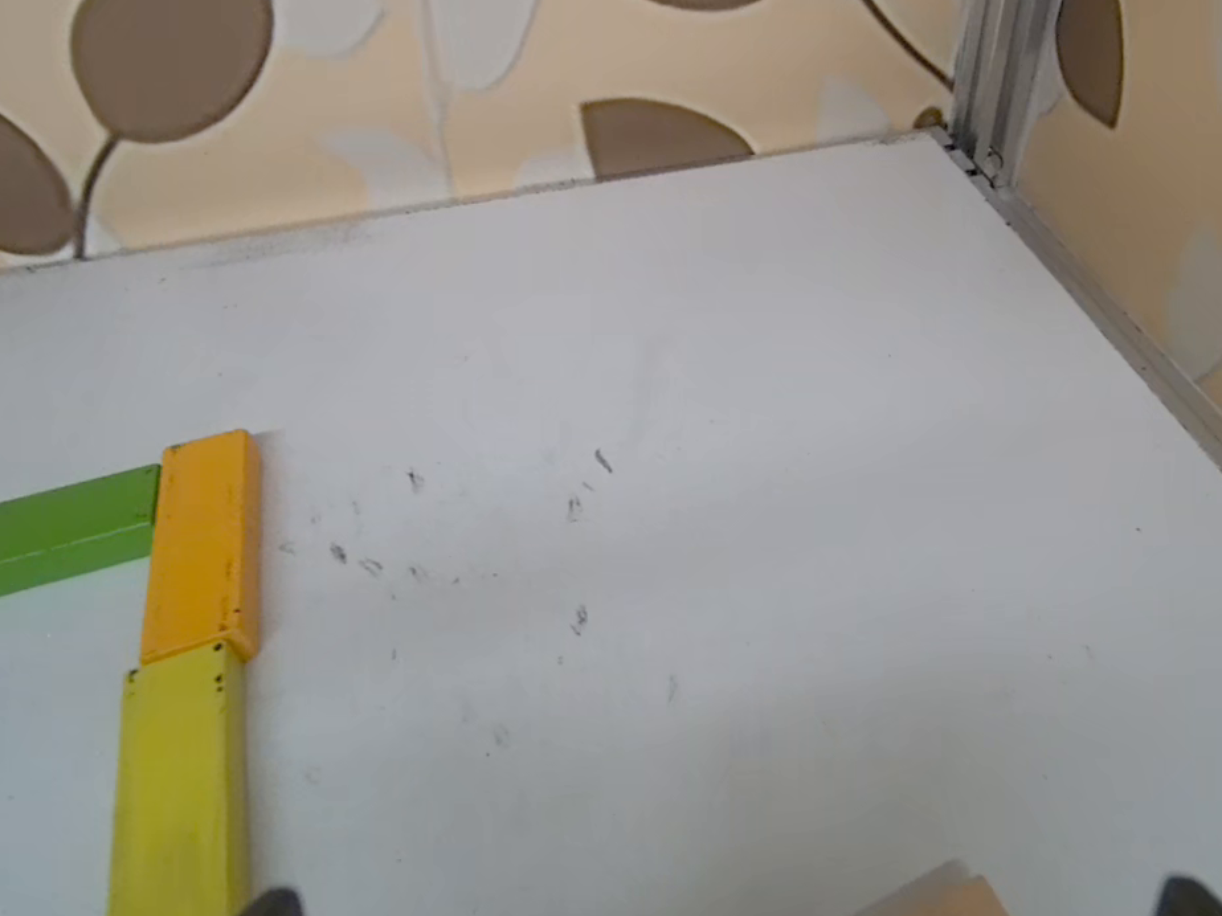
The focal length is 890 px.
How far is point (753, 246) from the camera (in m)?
0.46
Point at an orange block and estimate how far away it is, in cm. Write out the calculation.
Location: (205, 569)
Edges: (151, 547), (258, 548)
Size in the image = sqrt((258 - 151)^2 + (548 - 547)^2) = 107 px
Physical size ≈ 3.6 cm
Depth = focal length * physical size / size in the image = 890 * 3.6 / 107 = 29.9 cm
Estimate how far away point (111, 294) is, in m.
0.44
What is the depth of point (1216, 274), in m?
0.41
